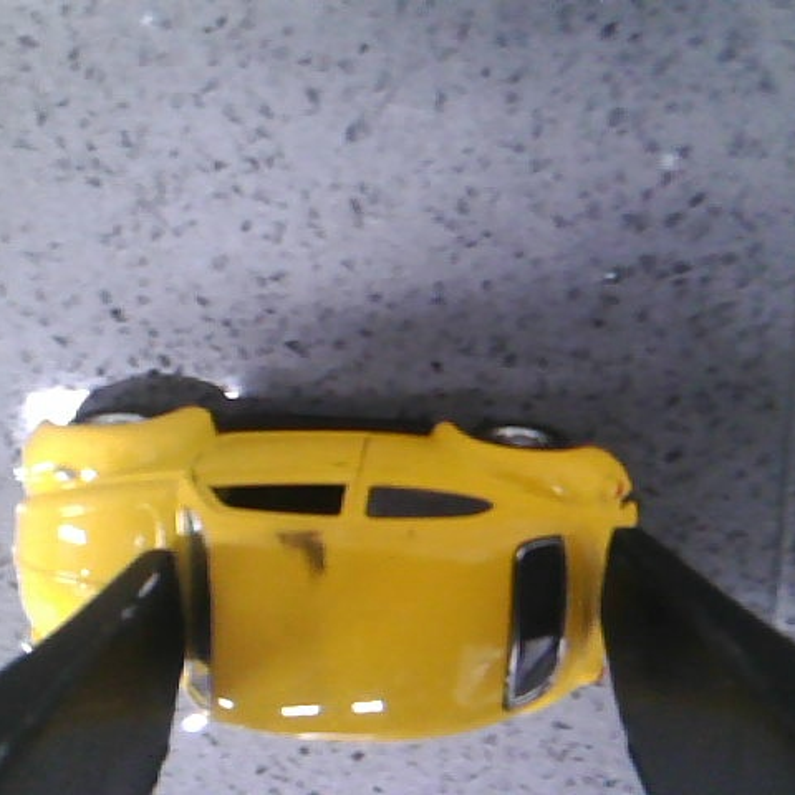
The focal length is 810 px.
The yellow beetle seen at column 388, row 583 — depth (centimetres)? 10.9
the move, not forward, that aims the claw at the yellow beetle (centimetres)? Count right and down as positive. (-0.3, -0.7)
